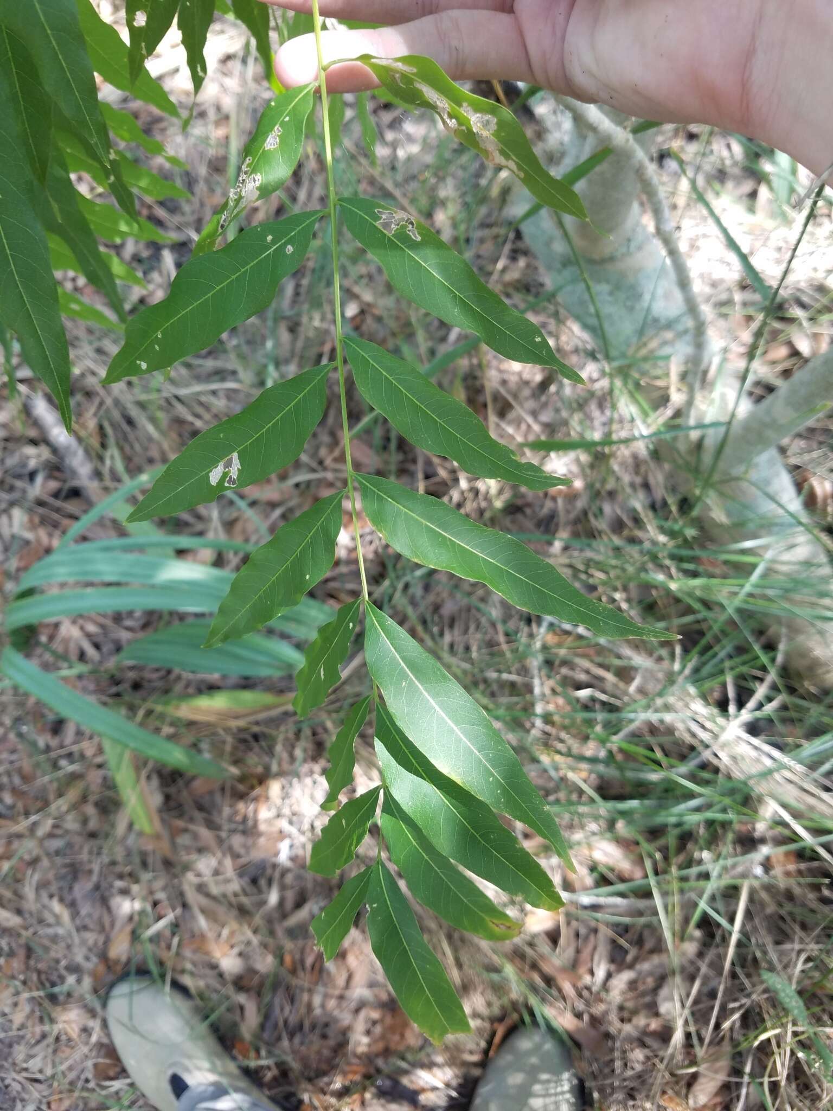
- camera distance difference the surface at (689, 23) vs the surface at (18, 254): 0.07 meters
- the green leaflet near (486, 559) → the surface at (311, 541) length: 0.05 meters
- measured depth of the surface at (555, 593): 0.26 meters
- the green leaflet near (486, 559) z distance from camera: 0.27 meters
